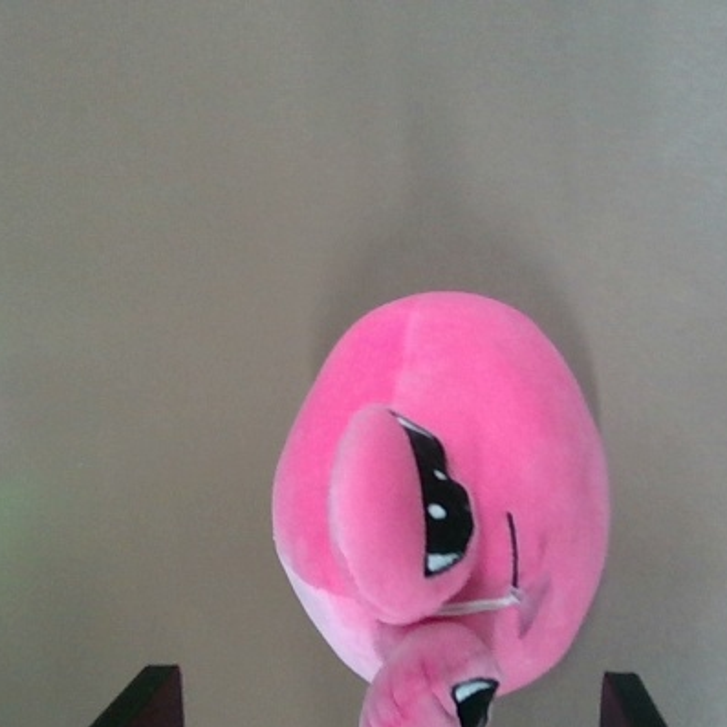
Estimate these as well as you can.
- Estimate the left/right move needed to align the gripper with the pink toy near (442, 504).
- For the pink toy near (442, 504): 1.2 cm to the right.
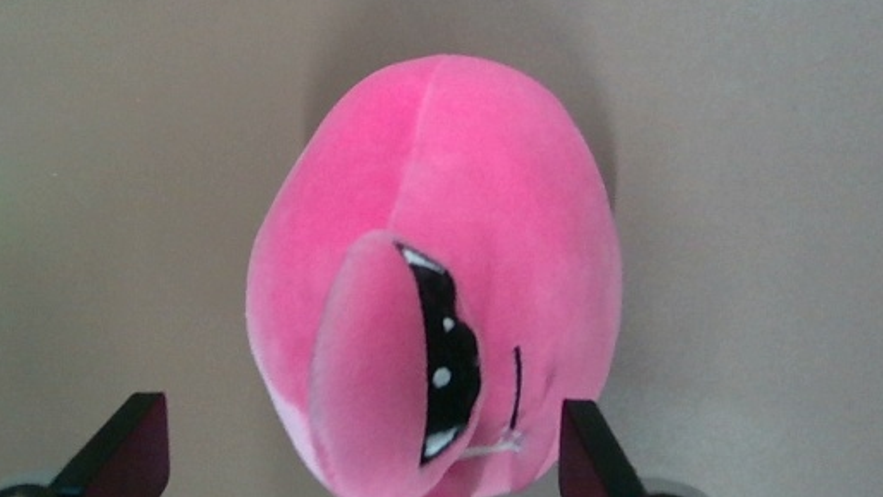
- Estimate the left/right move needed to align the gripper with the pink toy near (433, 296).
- For the pink toy near (433, 296): 1.6 cm to the right.
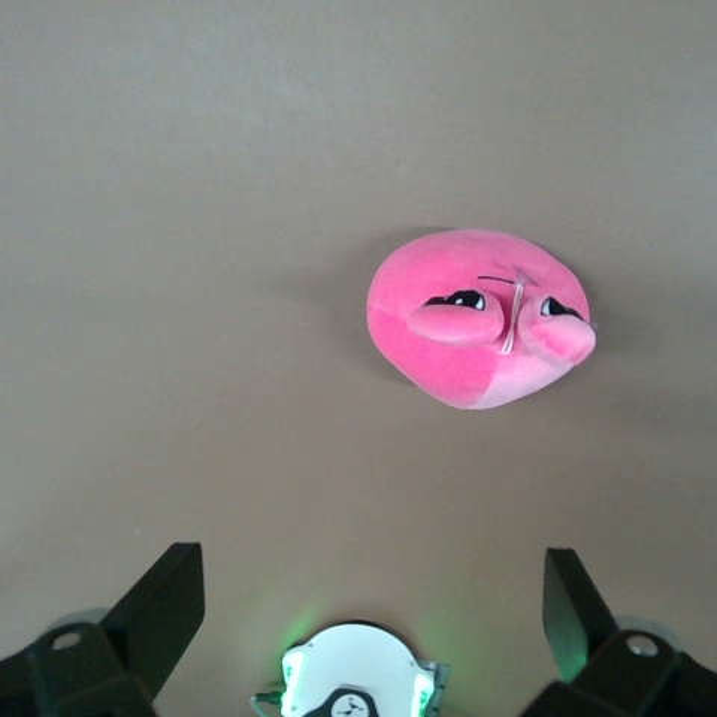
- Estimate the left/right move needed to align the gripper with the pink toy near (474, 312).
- For the pink toy near (474, 312): 5.0 cm to the right.
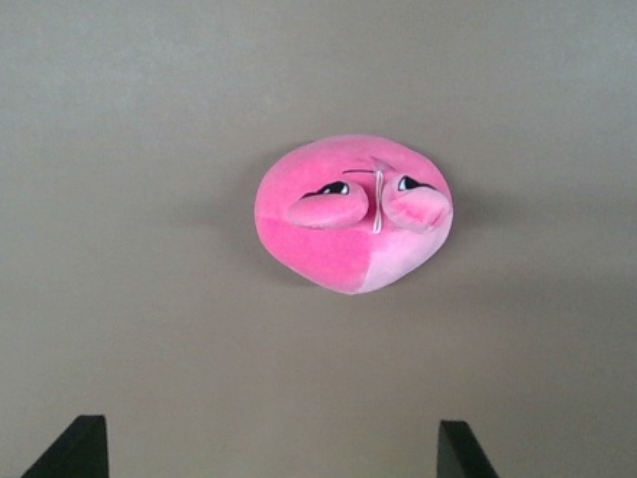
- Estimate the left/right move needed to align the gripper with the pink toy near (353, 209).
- For the pink toy near (353, 209): 4.3 cm to the right.
